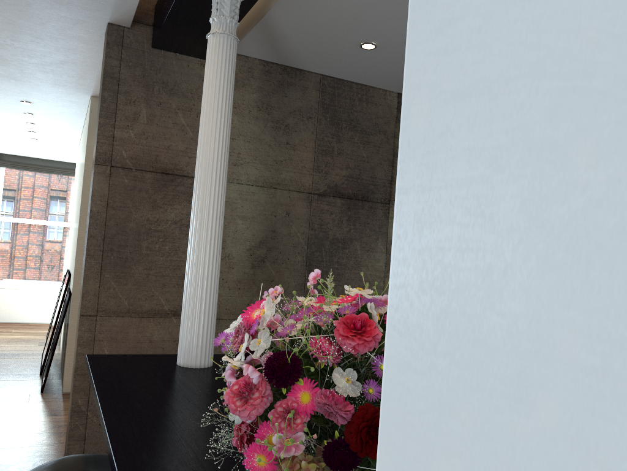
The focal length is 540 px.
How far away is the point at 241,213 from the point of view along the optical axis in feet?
13.3

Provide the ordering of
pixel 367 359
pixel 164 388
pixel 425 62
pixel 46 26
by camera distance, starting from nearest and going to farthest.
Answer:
pixel 425 62 → pixel 367 359 → pixel 164 388 → pixel 46 26

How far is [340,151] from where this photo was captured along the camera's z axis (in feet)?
14.5

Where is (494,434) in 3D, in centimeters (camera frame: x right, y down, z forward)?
(9, 9, 26)

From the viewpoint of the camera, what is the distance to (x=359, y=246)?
449cm

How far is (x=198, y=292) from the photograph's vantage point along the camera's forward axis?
105 inches

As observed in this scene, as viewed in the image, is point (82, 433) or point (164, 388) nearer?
point (164, 388)

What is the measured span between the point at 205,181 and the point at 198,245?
0.32m

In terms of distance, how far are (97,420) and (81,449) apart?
20 centimetres

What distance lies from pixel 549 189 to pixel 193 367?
2.59 m

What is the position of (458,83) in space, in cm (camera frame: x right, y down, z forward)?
(8, -9, 30)

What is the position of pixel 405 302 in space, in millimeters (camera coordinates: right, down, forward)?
(56, 41, 333)

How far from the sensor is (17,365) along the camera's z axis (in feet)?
21.1

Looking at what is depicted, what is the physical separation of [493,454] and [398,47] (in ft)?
12.3

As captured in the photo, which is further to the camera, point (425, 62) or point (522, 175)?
point (425, 62)

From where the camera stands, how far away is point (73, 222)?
24.6 feet

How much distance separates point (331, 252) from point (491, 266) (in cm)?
412

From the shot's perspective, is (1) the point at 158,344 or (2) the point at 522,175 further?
(1) the point at 158,344

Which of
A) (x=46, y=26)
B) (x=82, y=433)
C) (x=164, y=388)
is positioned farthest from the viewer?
(x=46, y=26)

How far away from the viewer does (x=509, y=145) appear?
27 centimetres

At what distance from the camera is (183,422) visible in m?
1.80

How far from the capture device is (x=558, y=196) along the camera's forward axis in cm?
24

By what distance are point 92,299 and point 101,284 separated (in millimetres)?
117
